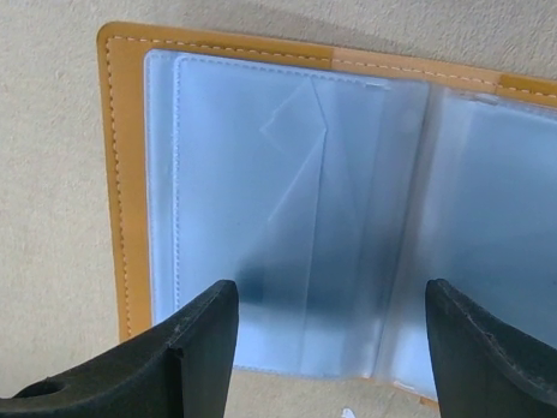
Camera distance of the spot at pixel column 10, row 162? 20.0 cm
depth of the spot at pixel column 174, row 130 14.1 cm
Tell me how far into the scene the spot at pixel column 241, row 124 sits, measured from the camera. 13.6 cm
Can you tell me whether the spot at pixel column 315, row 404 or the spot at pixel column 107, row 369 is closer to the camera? the spot at pixel column 107, row 369
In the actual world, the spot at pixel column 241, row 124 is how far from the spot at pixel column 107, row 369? 7.1 cm
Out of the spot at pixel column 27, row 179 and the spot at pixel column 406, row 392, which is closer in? the spot at pixel column 406, row 392
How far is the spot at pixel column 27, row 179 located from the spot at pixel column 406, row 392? 15.5 cm
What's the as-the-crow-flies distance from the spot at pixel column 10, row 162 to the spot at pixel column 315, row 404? 14.1 cm
